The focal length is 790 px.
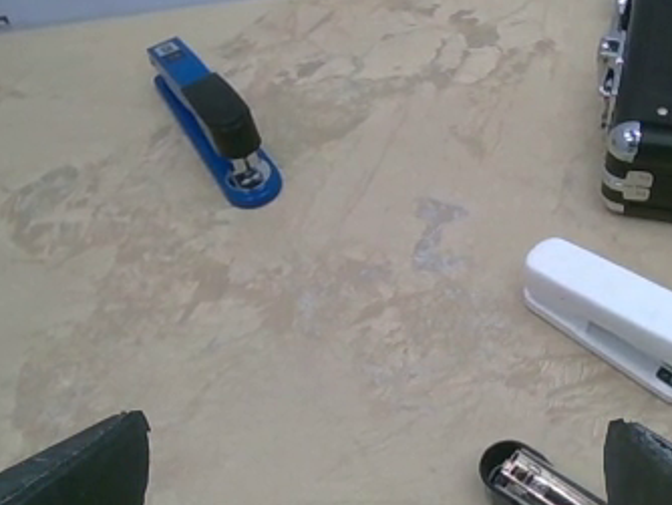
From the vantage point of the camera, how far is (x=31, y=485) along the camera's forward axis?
106 mm

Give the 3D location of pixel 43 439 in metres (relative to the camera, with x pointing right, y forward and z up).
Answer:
(-0.153, 0.424, -0.099)

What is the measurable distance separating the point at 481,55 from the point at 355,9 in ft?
0.372

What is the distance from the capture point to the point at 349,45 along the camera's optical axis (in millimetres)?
587

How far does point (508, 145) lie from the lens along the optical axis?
499 millimetres

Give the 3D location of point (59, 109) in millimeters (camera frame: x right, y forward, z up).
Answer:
(-197, 593, 101)

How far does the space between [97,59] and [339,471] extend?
0.393 meters

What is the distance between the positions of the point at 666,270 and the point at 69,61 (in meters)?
0.464

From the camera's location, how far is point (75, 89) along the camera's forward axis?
60.6 centimetres

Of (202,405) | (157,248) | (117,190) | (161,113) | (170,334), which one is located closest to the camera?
(202,405)

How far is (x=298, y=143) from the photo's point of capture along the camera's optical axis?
0.531 meters

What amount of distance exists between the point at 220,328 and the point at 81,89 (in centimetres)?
25.5

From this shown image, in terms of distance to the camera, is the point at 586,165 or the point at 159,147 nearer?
the point at 586,165

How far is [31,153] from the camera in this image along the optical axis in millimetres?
568

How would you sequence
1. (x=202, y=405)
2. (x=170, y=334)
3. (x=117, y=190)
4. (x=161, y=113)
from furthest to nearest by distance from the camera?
1. (x=161, y=113)
2. (x=117, y=190)
3. (x=170, y=334)
4. (x=202, y=405)

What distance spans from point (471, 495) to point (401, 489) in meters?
0.034

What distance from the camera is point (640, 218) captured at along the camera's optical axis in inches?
17.51

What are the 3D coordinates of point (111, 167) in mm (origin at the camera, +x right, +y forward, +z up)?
(-148, 546, 55)

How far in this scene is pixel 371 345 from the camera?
42.4 cm

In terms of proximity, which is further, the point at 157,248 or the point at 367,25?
the point at 367,25

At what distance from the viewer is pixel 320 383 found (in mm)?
415

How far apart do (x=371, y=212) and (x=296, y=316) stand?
3.31 inches
